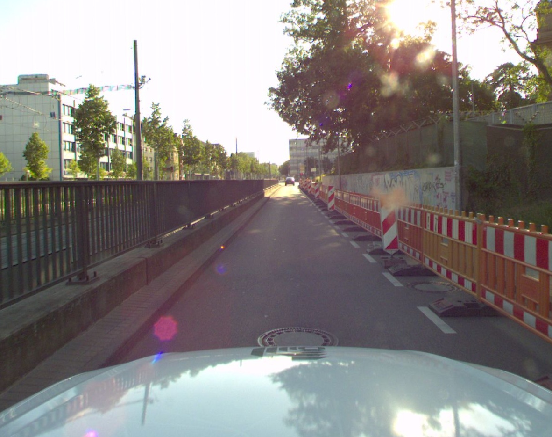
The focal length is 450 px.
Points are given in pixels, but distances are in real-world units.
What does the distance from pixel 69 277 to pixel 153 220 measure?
274 cm

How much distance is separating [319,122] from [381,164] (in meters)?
6.89

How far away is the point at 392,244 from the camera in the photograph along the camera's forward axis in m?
8.43

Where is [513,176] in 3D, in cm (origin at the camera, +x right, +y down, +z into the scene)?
(603, -106, 1144)

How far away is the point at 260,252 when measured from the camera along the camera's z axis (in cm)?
973

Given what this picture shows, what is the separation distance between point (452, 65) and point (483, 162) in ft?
13.3

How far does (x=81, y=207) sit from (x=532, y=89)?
29063 mm

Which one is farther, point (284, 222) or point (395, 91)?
point (395, 91)

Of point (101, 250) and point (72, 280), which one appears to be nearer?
point (72, 280)

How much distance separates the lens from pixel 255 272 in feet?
25.3

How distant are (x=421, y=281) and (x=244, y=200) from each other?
15.5 metres

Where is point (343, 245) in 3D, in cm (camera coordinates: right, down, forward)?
(157, 60, 1079)

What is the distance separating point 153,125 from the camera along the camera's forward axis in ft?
98.3

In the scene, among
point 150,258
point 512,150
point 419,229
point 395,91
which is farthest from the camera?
point 395,91

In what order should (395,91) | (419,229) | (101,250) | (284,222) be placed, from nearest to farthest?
(101,250) < (419,229) < (284,222) < (395,91)

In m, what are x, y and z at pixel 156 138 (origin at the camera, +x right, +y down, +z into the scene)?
(-8.05, -5.30, 30.11)

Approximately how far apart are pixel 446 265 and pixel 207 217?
682 cm

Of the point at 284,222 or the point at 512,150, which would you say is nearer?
the point at 512,150

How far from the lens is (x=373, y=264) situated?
8.23m

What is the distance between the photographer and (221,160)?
198ft

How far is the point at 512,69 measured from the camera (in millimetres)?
27881

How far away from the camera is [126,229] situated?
5.88 meters

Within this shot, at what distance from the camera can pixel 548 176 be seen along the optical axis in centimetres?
1089
